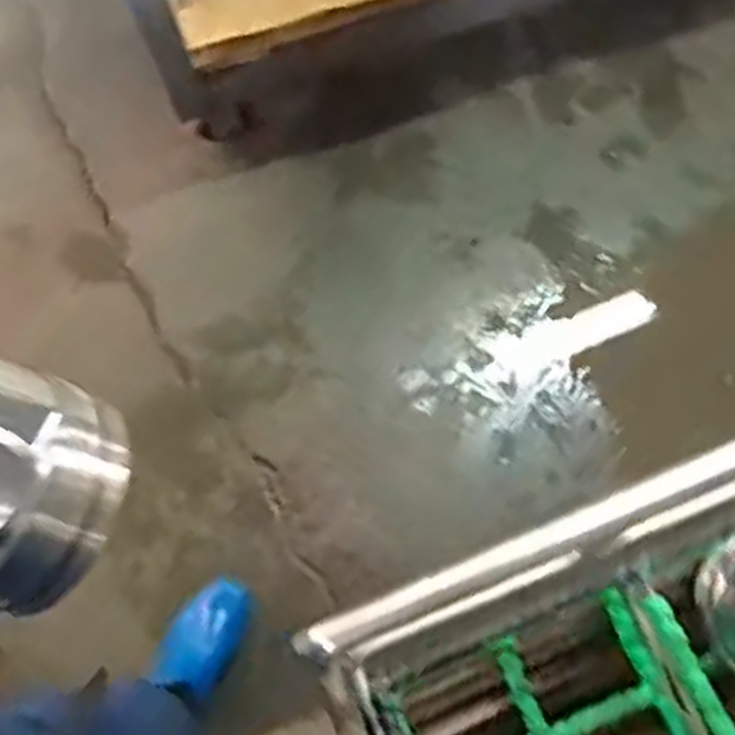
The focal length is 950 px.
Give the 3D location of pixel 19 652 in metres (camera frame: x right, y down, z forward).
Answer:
(-0.443, 0.359, 1.258)

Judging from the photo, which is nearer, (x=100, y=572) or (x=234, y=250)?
(x=100, y=572)

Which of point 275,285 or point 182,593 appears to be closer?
point 182,593

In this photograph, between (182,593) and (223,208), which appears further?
(223,208)

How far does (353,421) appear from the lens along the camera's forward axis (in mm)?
1393

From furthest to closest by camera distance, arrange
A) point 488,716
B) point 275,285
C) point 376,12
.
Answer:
point 275,285 > point 376,12 > point 488,716

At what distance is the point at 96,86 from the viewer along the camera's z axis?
1.507 metres

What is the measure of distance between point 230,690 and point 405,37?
2.974 ft

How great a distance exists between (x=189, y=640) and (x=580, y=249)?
76.2 centimetres

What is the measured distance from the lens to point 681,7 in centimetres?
150.5

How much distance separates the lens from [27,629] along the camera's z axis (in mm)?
1266

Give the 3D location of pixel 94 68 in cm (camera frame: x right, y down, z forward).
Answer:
(-44.1, -48.2, 149.4)

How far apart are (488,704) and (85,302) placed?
97.2 cm

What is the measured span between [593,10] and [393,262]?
0.535 m

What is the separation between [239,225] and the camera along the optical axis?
4.783 ft

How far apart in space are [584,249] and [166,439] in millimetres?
663

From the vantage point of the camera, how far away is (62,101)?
5.095 ft

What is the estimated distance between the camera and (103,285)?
1427mm

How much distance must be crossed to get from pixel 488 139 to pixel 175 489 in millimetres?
693

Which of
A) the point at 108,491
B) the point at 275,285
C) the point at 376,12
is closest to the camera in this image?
the point at 108,491

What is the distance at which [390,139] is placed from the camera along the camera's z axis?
1.447 meters

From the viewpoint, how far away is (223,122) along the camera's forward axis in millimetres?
1382

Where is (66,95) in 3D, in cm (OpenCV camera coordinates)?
(-50.4, -45.5, 155.2)
